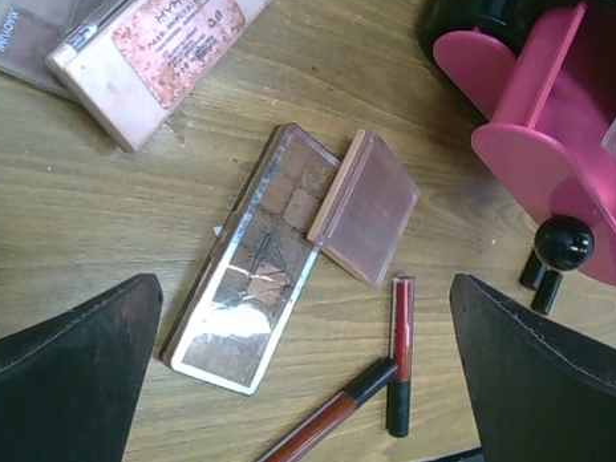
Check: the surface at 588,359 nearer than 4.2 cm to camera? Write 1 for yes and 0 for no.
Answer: 0
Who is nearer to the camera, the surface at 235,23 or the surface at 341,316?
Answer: the surface at 235,23
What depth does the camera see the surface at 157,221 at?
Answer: roughly 23.2 cm
